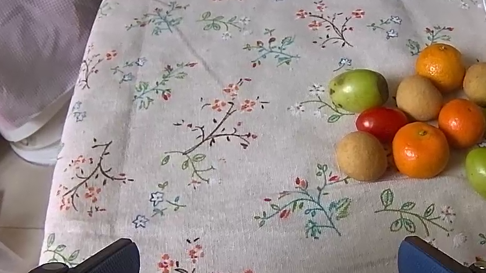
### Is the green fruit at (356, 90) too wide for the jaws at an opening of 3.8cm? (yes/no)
no

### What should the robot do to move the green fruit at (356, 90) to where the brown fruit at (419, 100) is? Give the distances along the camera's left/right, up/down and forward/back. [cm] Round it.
4 to the right, 1 down and 1 back

